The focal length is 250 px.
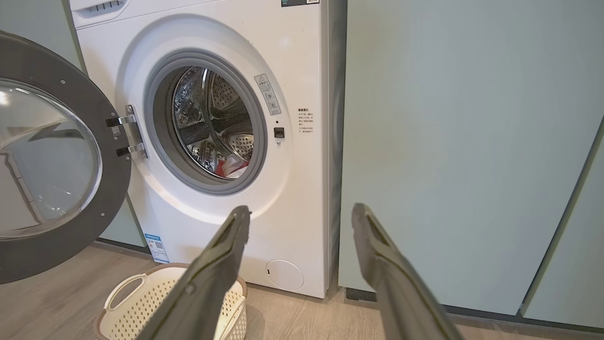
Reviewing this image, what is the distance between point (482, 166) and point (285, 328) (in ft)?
1.93

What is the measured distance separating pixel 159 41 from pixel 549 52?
0.71 metres

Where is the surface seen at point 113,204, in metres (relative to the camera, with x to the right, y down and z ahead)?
(-0.471, 0.085, 0.605)

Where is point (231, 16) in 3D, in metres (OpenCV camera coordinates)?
(-0.131, -0.284, 0.458)

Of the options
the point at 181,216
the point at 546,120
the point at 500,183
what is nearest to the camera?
the point at 546,120

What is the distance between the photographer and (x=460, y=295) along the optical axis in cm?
57.3

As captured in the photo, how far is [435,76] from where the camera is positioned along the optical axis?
418 mm

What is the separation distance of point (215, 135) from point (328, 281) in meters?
0.67

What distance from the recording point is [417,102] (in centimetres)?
44.0

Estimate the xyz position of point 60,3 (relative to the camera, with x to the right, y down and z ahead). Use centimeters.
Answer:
(-58.1, -40.0, 55.5)

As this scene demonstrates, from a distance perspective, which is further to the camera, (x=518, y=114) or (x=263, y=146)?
(x=263, y=146)

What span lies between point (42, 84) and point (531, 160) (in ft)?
2.98

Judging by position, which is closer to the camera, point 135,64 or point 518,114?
point 518,114

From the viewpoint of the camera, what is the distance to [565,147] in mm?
409

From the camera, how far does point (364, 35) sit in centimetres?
41.9

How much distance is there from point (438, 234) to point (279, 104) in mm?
430

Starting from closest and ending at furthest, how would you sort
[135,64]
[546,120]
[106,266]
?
[546,120] → [135,64] → [106,266]

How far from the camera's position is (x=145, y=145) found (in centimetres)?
66.3

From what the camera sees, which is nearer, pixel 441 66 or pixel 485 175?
pixel 441 66

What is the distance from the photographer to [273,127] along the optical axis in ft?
1.77

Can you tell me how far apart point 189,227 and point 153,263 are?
329 mm

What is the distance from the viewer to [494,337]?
599mm

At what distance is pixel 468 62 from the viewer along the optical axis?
1.309ft
